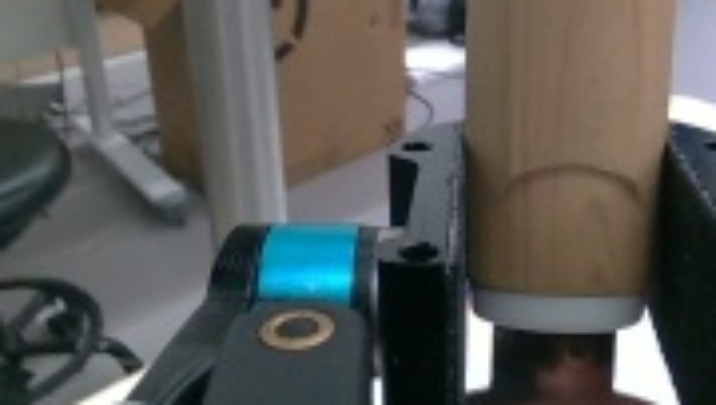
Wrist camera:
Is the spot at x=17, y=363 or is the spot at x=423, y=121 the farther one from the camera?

It's the spot at x=423, y=121.

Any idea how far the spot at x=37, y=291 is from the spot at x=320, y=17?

My estimate is 2.7 feet.

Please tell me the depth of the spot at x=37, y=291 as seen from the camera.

It's 5.0 feet away.

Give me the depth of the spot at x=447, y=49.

The depth is 9.1 feet.

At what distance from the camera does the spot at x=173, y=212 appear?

I'd say 6.4 feet.

